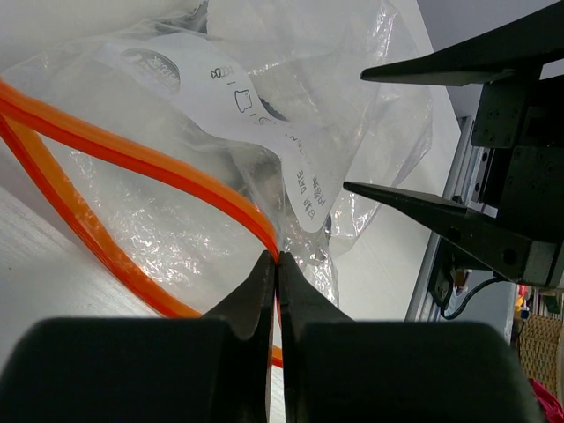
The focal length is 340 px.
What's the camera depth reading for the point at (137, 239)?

21 cm

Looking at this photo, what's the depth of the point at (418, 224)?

50 cm

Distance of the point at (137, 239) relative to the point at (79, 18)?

13 cm

